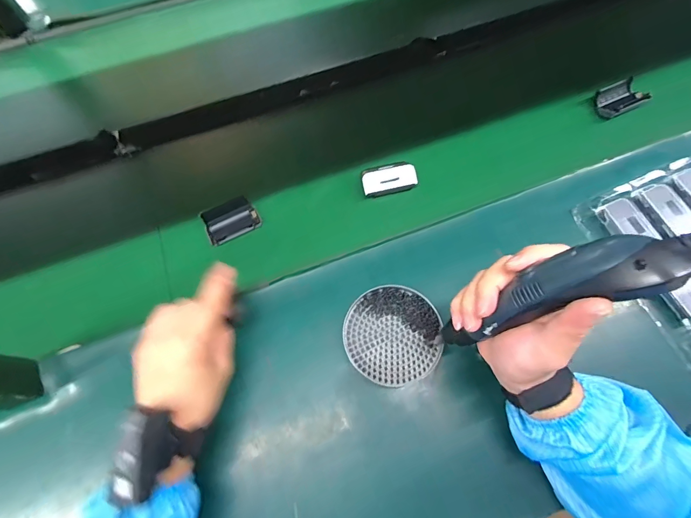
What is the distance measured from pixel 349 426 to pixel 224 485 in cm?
14.0

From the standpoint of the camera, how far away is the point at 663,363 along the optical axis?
40.6cm

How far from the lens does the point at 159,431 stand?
0.284 metres

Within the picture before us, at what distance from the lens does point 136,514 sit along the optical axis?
28.2 centimetres

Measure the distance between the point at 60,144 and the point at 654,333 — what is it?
1129 mm

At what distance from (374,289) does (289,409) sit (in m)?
0.168

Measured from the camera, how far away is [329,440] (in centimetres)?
38.7

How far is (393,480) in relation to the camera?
38.0 cm

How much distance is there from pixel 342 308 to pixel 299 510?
21.6 centimetres

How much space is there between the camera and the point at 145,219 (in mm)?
659

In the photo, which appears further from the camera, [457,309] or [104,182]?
[104,182]

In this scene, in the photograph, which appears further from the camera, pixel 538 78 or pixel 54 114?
pixel 538 78

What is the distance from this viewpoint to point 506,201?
469mm

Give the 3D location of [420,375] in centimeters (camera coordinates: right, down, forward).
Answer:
(8.5, 13.2, 39.9)

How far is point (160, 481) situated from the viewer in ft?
0.961

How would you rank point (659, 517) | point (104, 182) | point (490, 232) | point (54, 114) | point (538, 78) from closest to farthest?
1. point (659, 517)
2. point (490, 232)
3. point (104, 182)
4. point (54, 114)
5. point (538, 78)

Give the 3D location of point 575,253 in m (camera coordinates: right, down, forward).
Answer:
(0.155, -0.004, 0.238)

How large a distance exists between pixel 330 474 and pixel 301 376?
0.105 m

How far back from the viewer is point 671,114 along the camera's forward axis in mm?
860

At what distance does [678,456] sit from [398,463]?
25.2cm

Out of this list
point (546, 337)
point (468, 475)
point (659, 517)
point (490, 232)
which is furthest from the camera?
point (490, 232)

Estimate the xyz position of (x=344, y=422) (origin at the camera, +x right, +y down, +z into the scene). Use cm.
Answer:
(-0.1, 18.2, 39.1)
